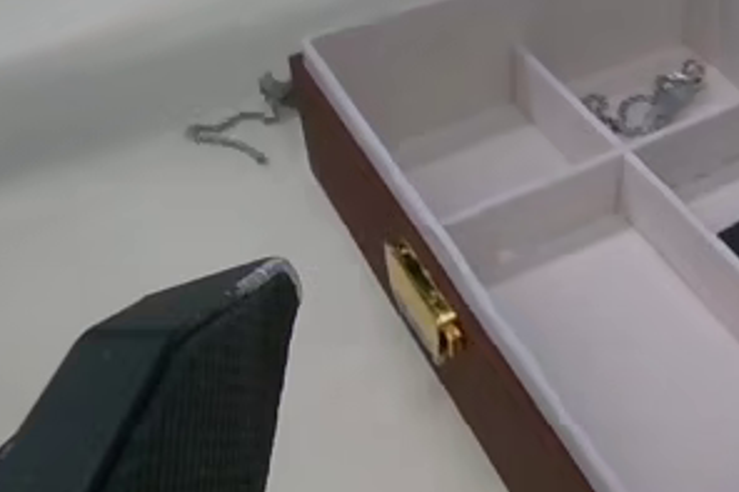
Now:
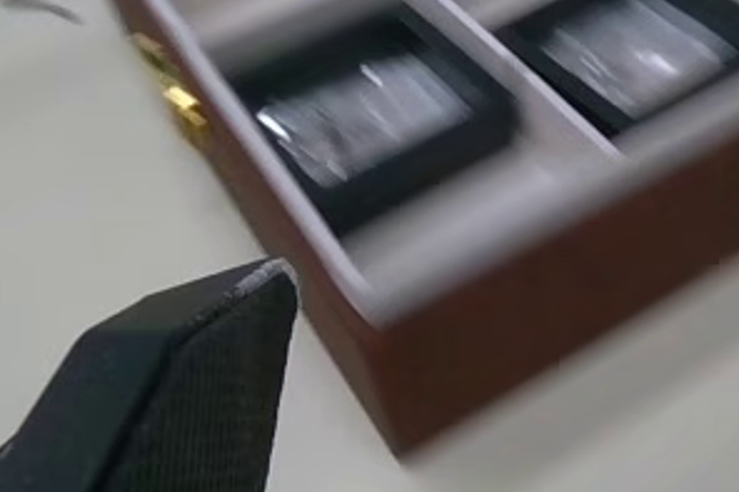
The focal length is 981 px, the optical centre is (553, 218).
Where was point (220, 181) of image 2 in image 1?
[436, 369]
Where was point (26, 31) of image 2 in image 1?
[215, 167]
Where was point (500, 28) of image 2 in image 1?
[724, 231]
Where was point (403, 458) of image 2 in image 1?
out of view
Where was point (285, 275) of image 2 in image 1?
on the gripper
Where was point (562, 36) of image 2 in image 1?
out of view
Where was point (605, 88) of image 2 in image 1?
out of view
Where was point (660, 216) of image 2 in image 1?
out of view
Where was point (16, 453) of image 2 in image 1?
on the gripper
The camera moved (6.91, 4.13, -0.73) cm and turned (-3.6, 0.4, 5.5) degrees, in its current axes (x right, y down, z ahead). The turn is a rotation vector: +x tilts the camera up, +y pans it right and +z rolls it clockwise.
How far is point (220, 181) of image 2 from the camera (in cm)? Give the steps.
Match in image 1: (436, 369)
Lens distortion: small
Without the rotation = (436, 369) rotated by (3.6, -0.4, -5.5) degrees = (442, 317)
Disparity in x = 442 - 220 = 222 px
Pixels from centre = 442 - 553 = -111 px
Depth = (focal length * move right - pixels from centre * move ahead) / disparity = (981 * 6.91 - (-111) * (-0.73)) / 222 = (6778.71 - 81.03) / 222 = 6697.68 / 222 = 30.2 cm
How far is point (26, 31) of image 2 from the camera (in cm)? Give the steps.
Match in image 1: (215, 167)
Lens distortion: small
Without the rotation = (215, 167) rotated by (3.6, -0.4, -5.5) degrees = (200, 138)
Disparity in x = 200 - 26 = 174 px
Pixels from centre = 200 - 553 = -353 px
Depth = (focal length * move right - pixels from centre * move ahead) / disparity = (981 * 6.91 - (-353) * (-0.73)) / 174 = (6778.71 - 257.69) / 174 = 6521.02 / 174 = 37.5 cm
